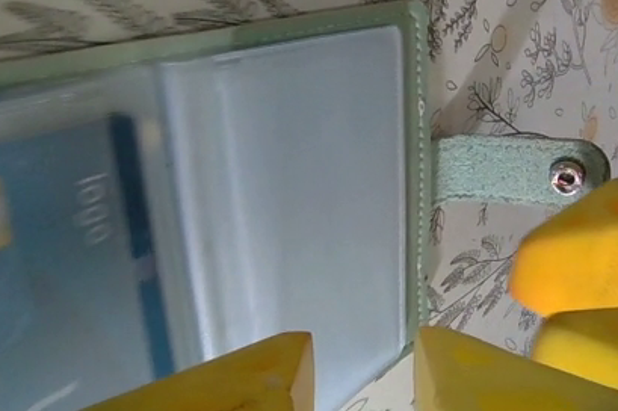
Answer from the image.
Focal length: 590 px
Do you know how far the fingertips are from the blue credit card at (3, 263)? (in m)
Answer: ~0.057m
